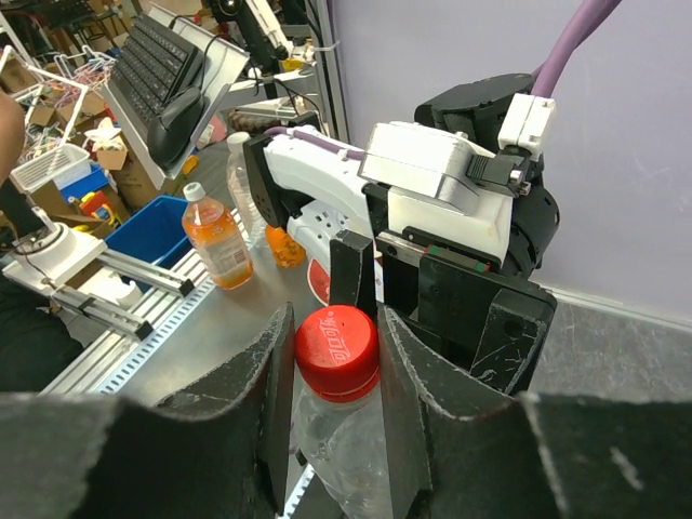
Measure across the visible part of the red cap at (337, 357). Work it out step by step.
True span ≈ 3.4 cm
Edges: (335, 305), (339, 402)
Apparent span = √((339 - 335)² + (402 - 305)²) = 97 px
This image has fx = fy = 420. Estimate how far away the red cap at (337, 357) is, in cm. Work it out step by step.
Distance = focal length · true span / apparent span = 420 · 3.4 / 97 = 14.7 cm
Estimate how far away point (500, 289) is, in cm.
17.7
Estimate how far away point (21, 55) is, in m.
3.125
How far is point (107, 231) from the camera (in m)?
2.189
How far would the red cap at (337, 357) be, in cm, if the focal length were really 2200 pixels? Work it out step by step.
Distance = focal length · true span / apparent span = 2200 · 3.4 / 97 = 77.1 cm
